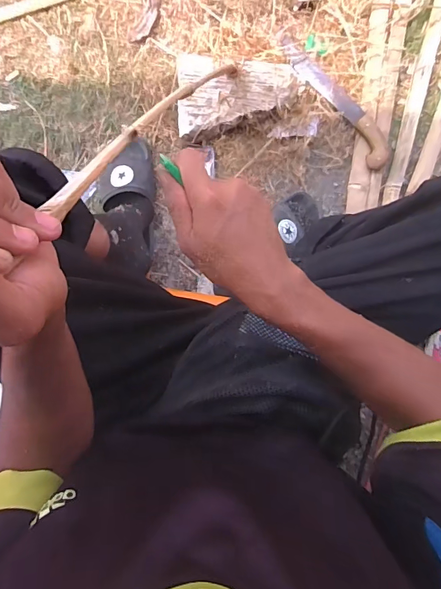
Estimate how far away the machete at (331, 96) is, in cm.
73.8
